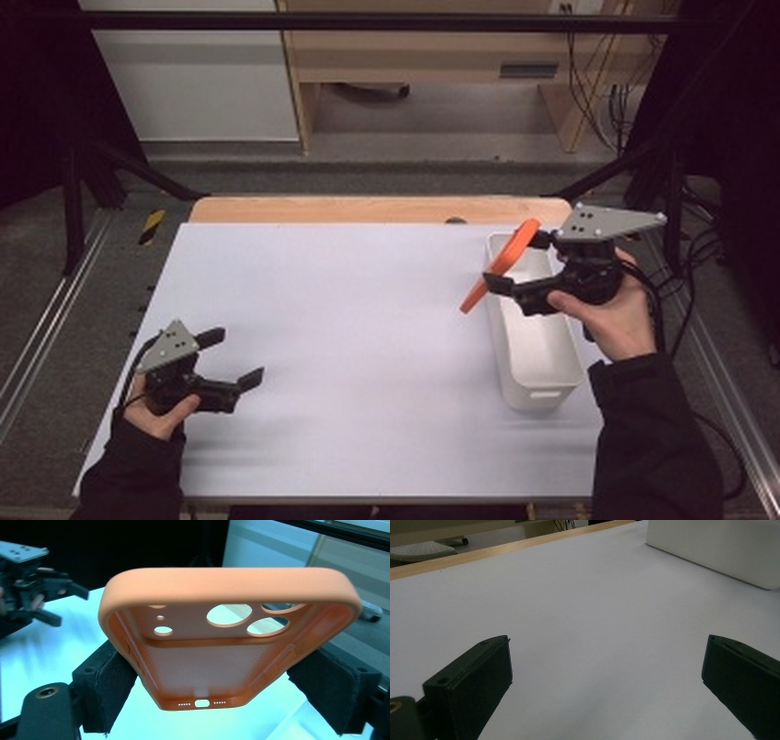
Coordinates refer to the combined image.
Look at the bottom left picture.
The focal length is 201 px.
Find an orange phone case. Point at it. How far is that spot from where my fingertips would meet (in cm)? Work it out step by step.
Where the fingertips would meet: at (210, 641), depth ≈ 11.2 cm
Orange phone case: at (230, 639), depth ≈ 7.8 cm
Forward = object depth - fingertip depth = 7.8 - 11.2 = -3.4 cm
Right of the fingertips ≈ 0.5 cm
Down from the fingertips ≈ -0.3 cm
Total distance = √(forward² + right² + down²) = √((-3.4)² + 0.5² + (-0.3)²) = 3.4 cm
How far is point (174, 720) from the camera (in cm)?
31.7
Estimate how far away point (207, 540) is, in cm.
153.5
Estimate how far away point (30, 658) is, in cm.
39.7
